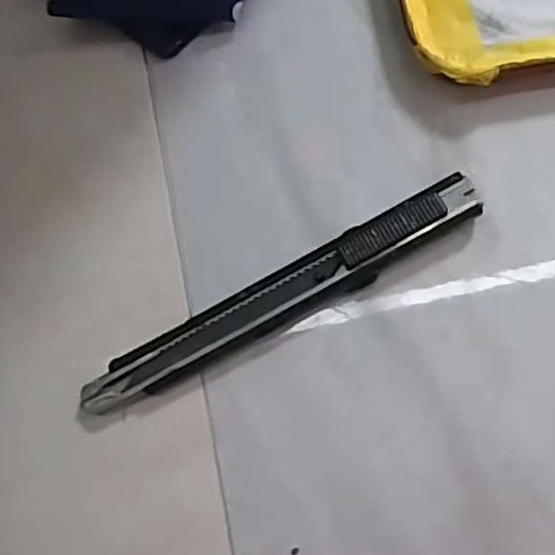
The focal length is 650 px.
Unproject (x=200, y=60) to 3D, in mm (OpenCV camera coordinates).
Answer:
(-24, -73, 230)

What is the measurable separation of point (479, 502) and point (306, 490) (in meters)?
0.053

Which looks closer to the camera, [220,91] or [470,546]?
[470,546]

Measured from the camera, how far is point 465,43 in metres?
0.212

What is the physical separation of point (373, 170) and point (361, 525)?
11.2cm

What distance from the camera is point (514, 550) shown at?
0.601 ft

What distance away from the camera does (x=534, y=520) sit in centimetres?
18.4

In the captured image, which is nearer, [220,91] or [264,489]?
[264,489]

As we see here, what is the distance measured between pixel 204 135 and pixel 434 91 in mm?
78

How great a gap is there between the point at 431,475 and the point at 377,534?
2.4 cm

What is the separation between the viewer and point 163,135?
0.228m

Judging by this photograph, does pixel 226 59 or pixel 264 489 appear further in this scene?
pixel 226 59

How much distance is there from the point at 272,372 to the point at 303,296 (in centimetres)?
2.6

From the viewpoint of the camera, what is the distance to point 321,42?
0.223 meters

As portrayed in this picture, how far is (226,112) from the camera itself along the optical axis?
22.5 cm

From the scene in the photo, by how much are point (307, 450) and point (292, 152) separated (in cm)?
9.6

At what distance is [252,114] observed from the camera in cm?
22.3

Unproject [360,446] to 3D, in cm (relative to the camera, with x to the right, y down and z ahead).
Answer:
(2.6, 5.2, 19.6)

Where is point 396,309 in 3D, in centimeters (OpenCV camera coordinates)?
(3.8, 1.0, 19.8)

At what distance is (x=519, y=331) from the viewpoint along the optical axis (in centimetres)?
19.2

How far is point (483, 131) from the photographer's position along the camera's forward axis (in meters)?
0.206
